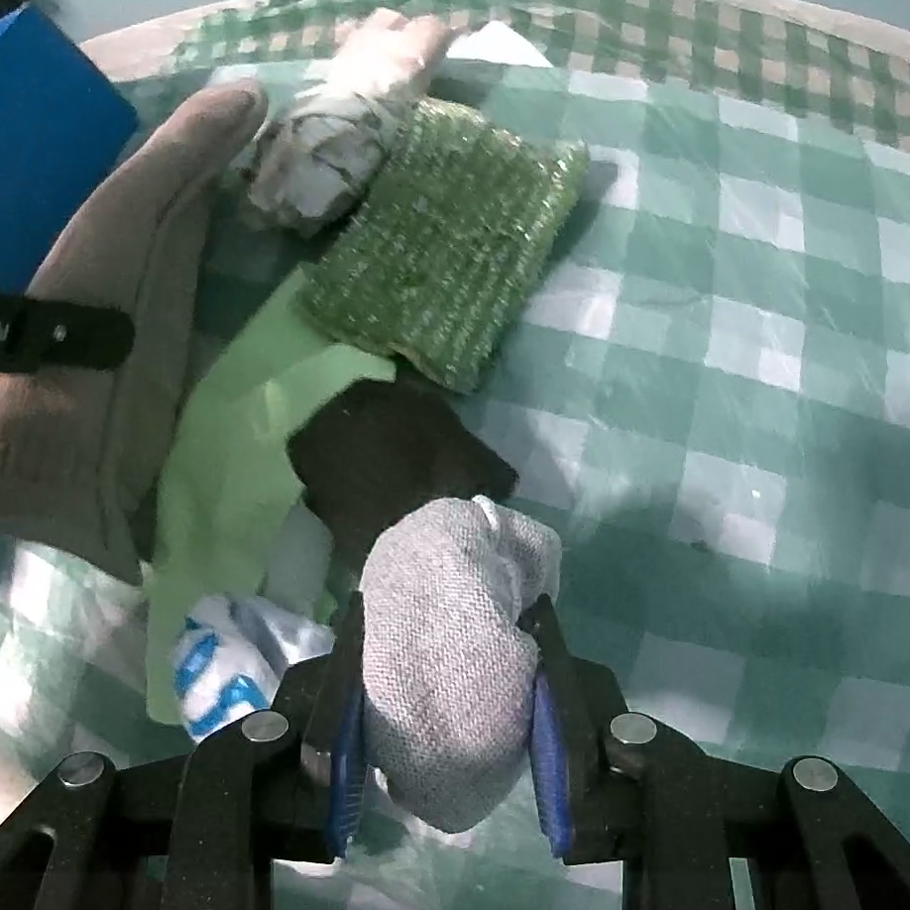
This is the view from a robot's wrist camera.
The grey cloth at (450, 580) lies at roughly 0.097 m from the camera.
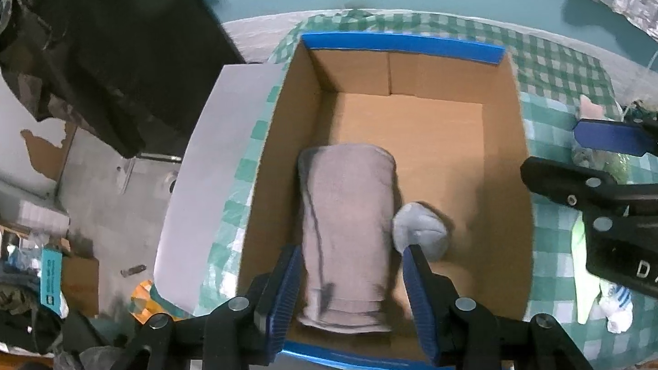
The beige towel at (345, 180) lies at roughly 0.300 m from the camera.
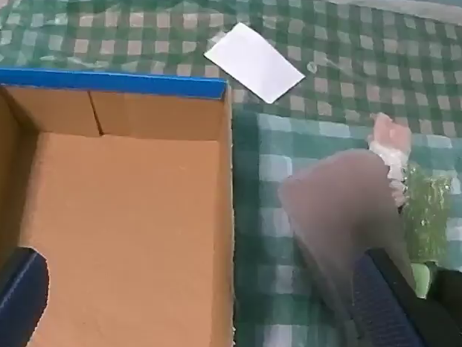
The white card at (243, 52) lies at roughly 0.963 m from the camera.
